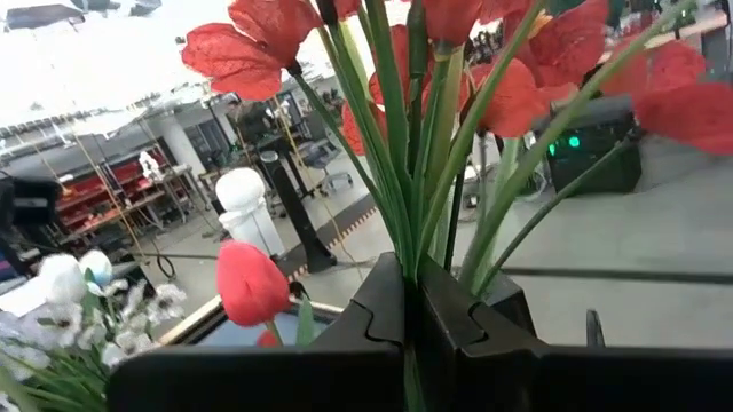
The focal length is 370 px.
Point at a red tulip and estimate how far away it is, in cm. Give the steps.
Position in the image: (449, 17)
Edges: (426, 23), (473, 23)
Span in pixels = 473 - 426 = 47 px
Actual span ~ 1.2 cm
Distance = focal length * actual span / span in pixels = 370 * 1.2 / 47 = 9.4 cm
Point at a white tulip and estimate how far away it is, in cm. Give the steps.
Position in the image: (60, 272)
Edges: (54, 254), (69, 302)
Span in pixels = sqrt((69 - 54)**2 + (302 - 254)**2) = 50 px
Actual span ~ 4.6 cm
Distance = focal length * actual span / span in pixels = 370 * 4.6 / 50 = 34.0 cm
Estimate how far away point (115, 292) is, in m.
0.33
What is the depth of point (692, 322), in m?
1.35
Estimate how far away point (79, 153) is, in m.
4.67
